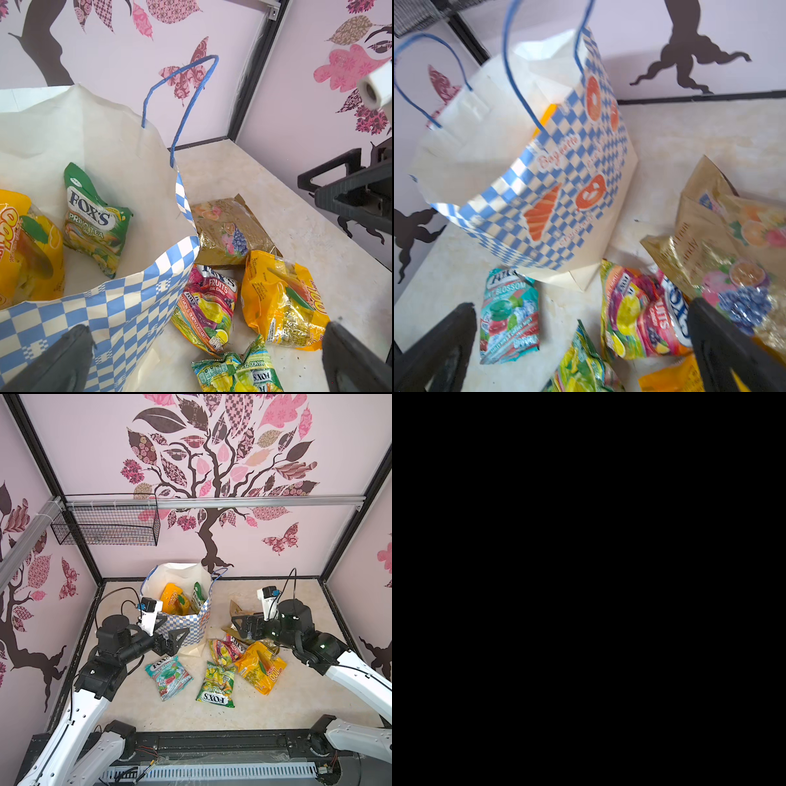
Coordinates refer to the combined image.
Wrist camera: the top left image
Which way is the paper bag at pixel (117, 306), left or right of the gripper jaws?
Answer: Left
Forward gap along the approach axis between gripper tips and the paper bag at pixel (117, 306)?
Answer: 2.1 inches
